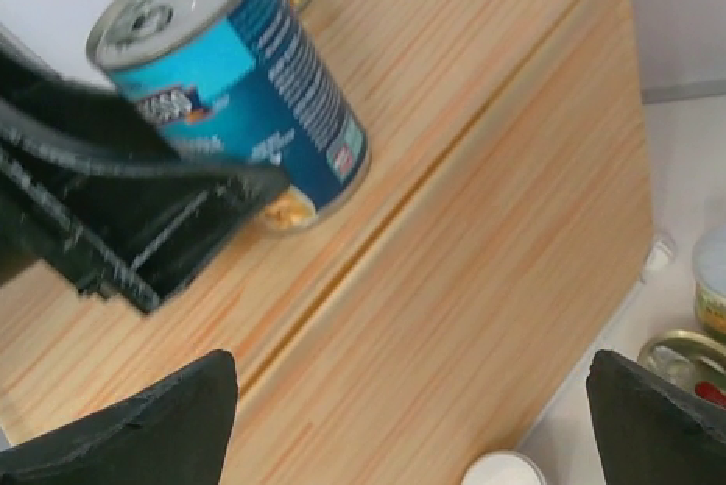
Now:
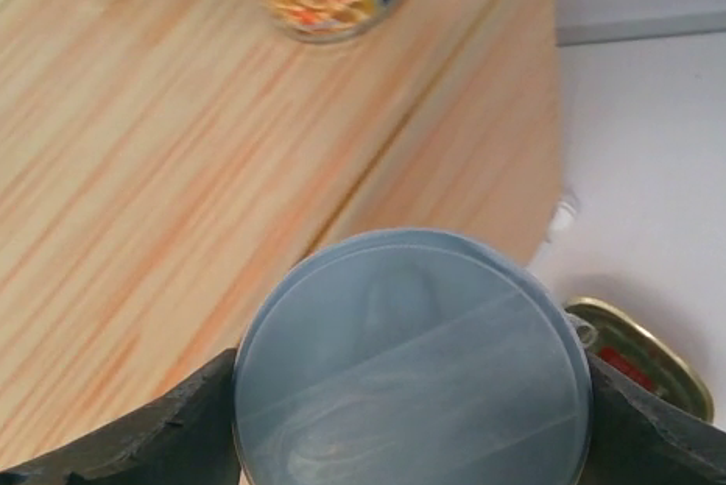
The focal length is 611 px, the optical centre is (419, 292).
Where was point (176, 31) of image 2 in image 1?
hidden
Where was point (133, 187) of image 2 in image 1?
hidden
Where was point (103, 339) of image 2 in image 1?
[210, 295]
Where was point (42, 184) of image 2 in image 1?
hidden
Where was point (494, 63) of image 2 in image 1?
[574, 69]
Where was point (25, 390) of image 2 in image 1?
[141, 337]
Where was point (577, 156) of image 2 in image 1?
[674, 201]
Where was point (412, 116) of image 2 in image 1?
[492, 104]
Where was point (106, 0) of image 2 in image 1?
hidden
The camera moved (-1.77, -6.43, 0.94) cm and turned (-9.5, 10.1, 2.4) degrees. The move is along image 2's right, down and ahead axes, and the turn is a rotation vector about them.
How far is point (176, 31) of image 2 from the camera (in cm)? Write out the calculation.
In image 1: hidden, so can't triangulate
Depth ≈ 34.2 cm
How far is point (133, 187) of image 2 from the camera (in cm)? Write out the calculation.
In image 1: hidden, so can't triangulate
Depth ≈ 30.7 cm
